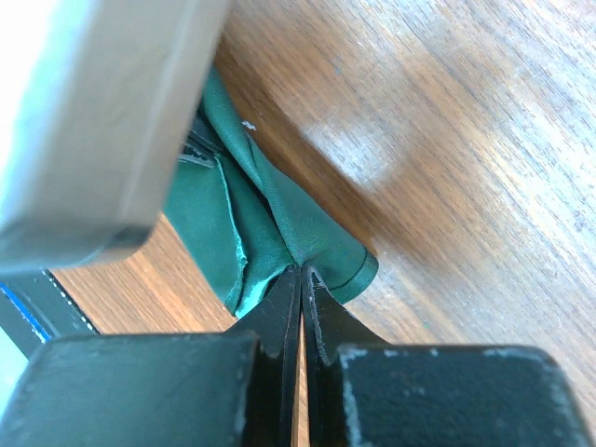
Please report how much more distance separates the camera from pixel [170, 235] than from pixel [457, 110].
Options: 30.2 centimetres | 4.4 centimetres | 8.4 centimetres | 15.9 centimetres
Answer: 8.4 centimetres
Is it the case that pixel [551, 95] lies farther from the camera than pixel [546, 300]?
Options: Yes | No
Answer: No
Tell me the distance from the camera to pixel [224, 134].
Options: 8.5 centimetres | 16.5 centimetres
Answer: 16.5 centimetres
